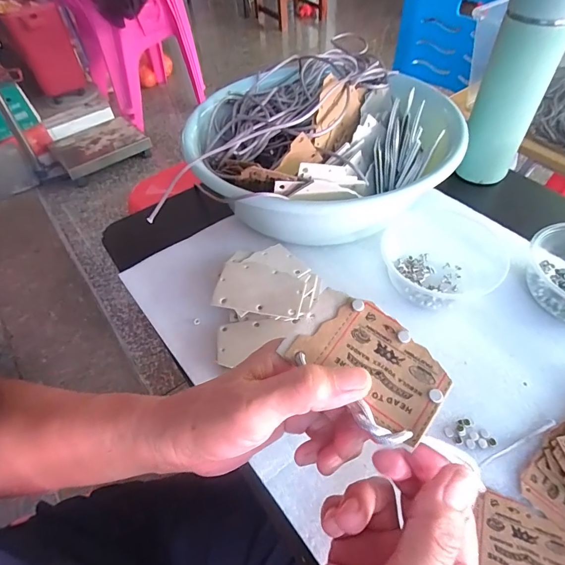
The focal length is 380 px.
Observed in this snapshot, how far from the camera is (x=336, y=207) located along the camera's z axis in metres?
0.332

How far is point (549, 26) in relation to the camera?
0.373 metres

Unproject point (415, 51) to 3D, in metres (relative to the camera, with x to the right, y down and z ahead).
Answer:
(0.362, -0.630, 1.040)

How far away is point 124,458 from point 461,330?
11.60 inches

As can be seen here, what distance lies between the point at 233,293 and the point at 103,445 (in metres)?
0.173

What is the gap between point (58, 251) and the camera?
158.5 cm

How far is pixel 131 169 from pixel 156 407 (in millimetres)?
1897

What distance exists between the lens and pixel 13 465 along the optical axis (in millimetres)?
249

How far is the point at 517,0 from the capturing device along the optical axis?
0.371m

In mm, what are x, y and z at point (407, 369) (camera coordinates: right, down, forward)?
(66, 46, 202)

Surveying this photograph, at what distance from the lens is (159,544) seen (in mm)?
368

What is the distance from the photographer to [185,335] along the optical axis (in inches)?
14.43

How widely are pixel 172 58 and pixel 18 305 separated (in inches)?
76.76

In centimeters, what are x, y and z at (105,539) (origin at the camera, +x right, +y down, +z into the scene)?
(-16.9, 24.6, 36.4)

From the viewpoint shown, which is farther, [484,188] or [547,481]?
[484,188]

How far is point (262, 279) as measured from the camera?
0.376 m

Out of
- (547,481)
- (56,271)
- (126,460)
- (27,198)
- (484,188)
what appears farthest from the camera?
(27,198)

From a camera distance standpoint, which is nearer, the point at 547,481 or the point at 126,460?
the point at 126,460

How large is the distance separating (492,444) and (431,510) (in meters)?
0.157

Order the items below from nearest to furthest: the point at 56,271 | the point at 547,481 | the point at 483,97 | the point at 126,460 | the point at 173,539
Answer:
the point at 126,460
the point at 547,481
the point at 173,539
the point at 483,97
the point at 56,271

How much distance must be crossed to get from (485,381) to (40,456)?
1.118ft

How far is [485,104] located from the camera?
442 millimetres

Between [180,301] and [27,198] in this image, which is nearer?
[180,301]
